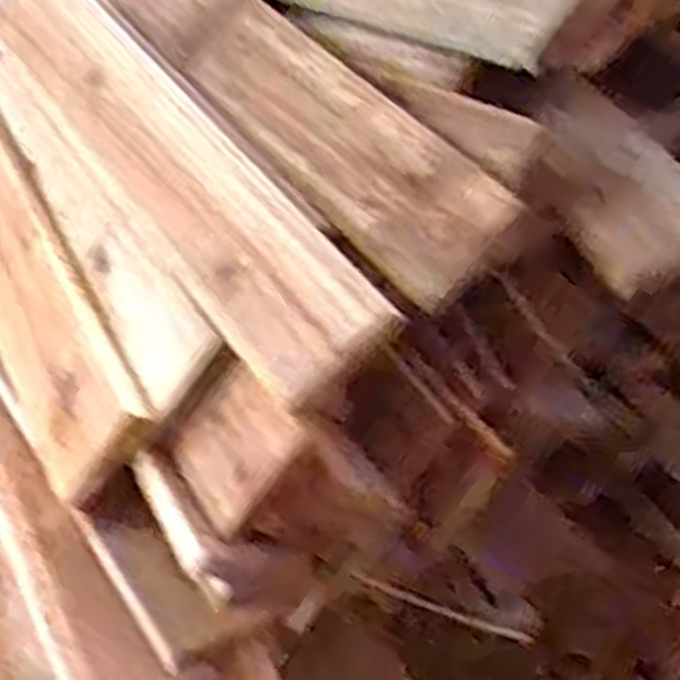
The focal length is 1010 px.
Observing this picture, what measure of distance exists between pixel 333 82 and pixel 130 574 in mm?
347

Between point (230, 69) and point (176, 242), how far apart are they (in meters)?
0.152

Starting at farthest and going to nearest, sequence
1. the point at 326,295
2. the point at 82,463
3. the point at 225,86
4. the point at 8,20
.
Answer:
the point at 8,20, the point at 225,86, the point at 82,463, the point at 326,295

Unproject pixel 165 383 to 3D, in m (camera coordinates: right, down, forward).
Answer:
(-0.108, 0.027, 0.625)

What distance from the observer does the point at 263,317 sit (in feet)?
1.943

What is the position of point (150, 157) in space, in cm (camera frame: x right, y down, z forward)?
(-12.9, -12.4, 68.2)

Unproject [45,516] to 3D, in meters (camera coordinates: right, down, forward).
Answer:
(-0.197, 0.118, 0.674)

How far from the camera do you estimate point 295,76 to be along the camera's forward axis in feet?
2.268

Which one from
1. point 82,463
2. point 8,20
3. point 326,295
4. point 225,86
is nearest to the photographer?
point 326,295

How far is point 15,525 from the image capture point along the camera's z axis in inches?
26.28

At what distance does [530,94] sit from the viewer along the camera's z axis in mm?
642

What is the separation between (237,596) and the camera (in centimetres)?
60.0

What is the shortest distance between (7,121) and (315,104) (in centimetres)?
30.0

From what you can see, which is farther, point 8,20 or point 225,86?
point 8,20

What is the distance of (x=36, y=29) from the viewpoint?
2.625 feet

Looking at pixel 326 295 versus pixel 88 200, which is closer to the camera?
pixel 326 295

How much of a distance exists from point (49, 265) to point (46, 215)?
0.061m

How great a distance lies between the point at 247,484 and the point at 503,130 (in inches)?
10.37

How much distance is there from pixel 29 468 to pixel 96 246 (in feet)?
0.529

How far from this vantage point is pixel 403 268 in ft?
1.968

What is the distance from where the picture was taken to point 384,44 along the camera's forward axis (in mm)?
697

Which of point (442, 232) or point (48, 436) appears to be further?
point (48, 436)

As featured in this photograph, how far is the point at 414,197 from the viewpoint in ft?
2.008
